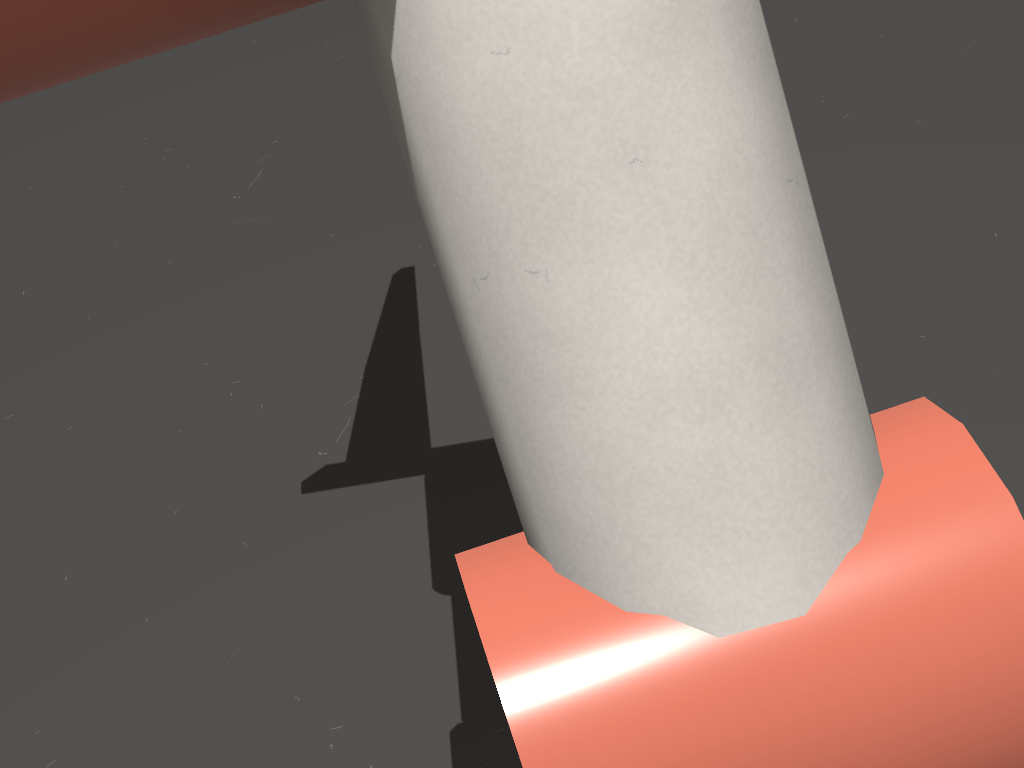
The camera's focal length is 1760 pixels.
[request] Give me the depth of pixel (477, 195). Measure in cm.
[reply] 22.8 centimeters
[request] depth of pixel (483, 641)
Measure in cm.
[reply] 24.1 centimeters
[request] Depth of pixel (597, 727) from the viewer? Measure in cm.
[reply] 23.3 centimeters
[request] Checking: how far is pixel (545, 33) from my camera right now? Measure in cm.
[reply] 21.6 centimeters
[request] Checking: how far is pixel (477, 195) from pixel (728, 454)? Measure in cm.
[reply] 4.7 centimeters
